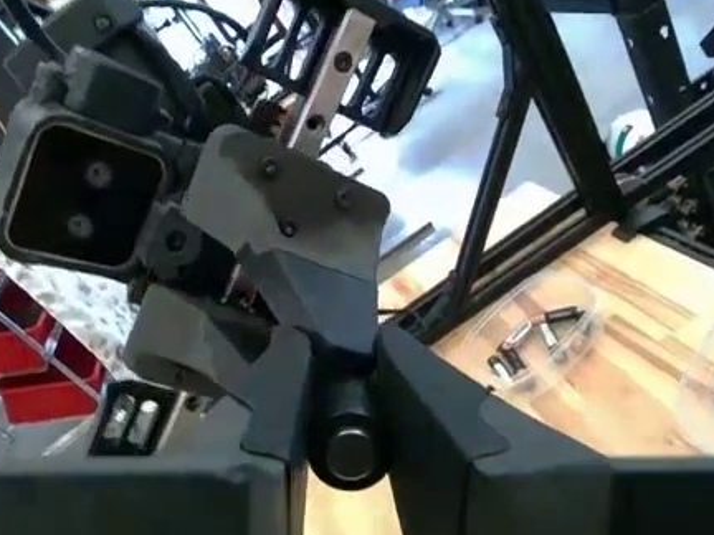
proximity winner the point at (157,157) vs the point at (612,340): The point at (157,157)
camera range gap the point at (706,342) over the point at (174,380): 13.6 inches
the point at (671,423) distance from the point at (612,340): 4.4 inches
the point at (38,147) depth: 6.1 inches
the point at (671,423) camera range: 19.1 inches
the point at (478,362) depth estimate: 25.8 inches
